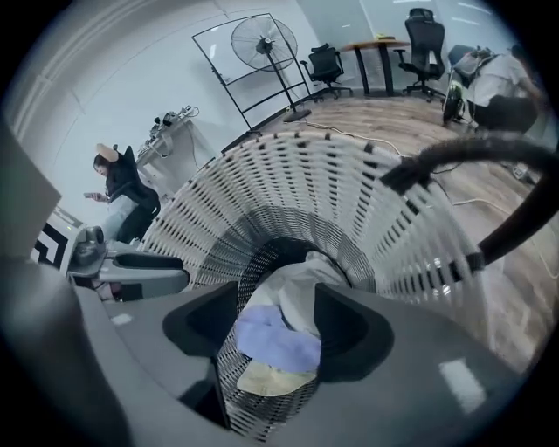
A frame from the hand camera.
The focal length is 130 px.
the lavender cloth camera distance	19.4 cm
